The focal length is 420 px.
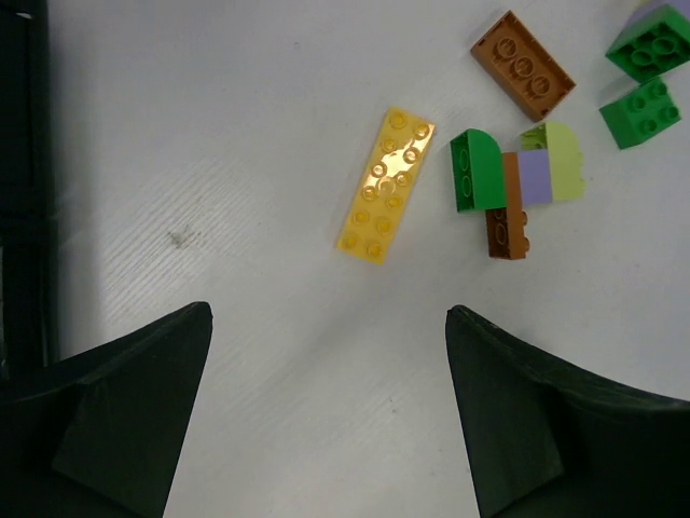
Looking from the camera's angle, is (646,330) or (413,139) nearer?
(413,139)

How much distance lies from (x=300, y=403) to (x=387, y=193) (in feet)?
0.487

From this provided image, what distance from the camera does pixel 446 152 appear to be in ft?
0.909

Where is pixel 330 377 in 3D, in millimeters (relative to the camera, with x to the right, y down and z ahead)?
(-7, 74, 280)

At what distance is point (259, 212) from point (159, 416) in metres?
0.178

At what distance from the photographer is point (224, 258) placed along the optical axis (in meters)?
0.270

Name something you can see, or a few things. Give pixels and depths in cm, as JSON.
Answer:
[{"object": "long yellow plastic brick", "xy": [387, 187], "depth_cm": 26.6}]

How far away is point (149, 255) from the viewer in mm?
266

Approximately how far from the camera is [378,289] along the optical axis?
0.279m

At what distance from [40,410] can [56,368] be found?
2.6 centimetres

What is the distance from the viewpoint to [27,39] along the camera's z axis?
22.4cm

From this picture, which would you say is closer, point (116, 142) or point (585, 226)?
point (116, 142)

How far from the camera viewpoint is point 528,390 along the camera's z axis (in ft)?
0.272

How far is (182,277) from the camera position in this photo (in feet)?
0.882

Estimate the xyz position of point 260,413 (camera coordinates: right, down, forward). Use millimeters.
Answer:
(-53, 98, 278)

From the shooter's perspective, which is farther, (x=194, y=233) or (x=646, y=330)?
(x=646, y=330)

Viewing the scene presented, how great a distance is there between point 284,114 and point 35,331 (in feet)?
0.630

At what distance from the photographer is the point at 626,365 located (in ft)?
0.974
